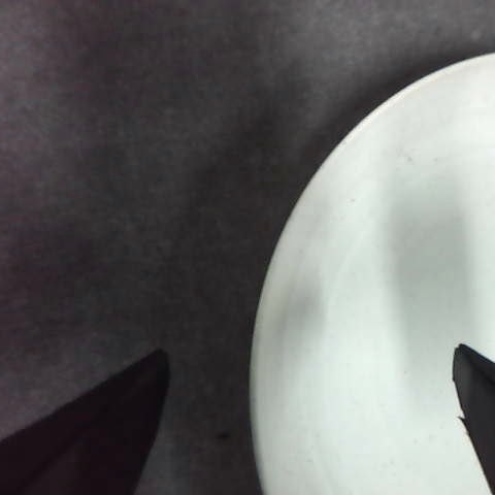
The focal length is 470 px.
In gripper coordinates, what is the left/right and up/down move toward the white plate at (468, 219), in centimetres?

Right 5.4cm and up 2.3cm.

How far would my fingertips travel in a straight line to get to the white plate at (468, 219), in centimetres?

About 7.9cm.

